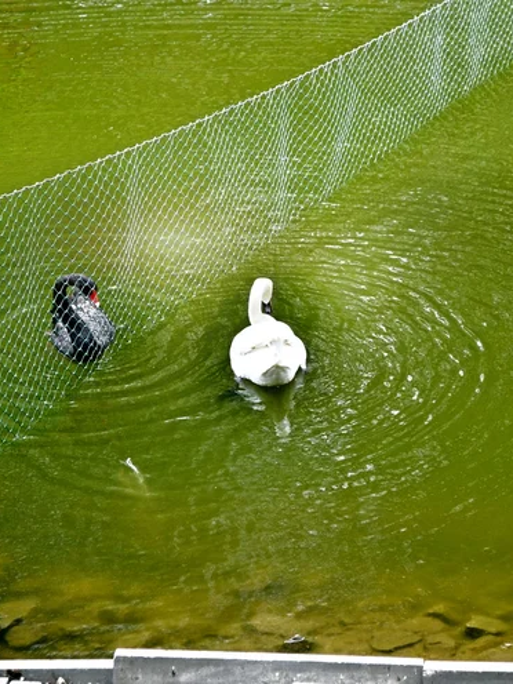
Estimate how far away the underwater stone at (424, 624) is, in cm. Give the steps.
Edges: (397, 627), (450, 625)
Real size ~ 26.3 cm
Size in the image = sqrt((450 - 397)**2 + (627 - 625)**2) = 53 px
Focal length ~ 1240 px
Depth = focal length * real size / size in the image = 1240 * 26.3 / 53 = 615.3 cm
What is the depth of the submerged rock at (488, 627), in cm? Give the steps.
Edges: (464, 626), (507, 626)
Real size ~ 21.2 cm
Size in the image = 507 - 464 = 43 px
Depth = focal length * real size / size in the image = 1240 * 21.2 / 43 = 611.3 cm
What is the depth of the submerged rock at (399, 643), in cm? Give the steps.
Edges: (369, 646), (421, 636)
Real size ~ 25.8 cm
Size in the image = sqrt((421 - 369)**2 + (646 - 636)**2) = 53 px
Depth = focal length * real size / size in the image = 1240 * 25.8 / 53 = 603.6 cm
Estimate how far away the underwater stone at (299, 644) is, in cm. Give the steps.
Edges: (282, 642), (314, 645)
Real size ~ 15.7 cm
Size in the image = sqrt((314 - 282)**2 + (645 - 642)**2) = 32 px
Depth = focal length * real size / size in the image = 1240 * 15.7 / 32 = 608.4 cm
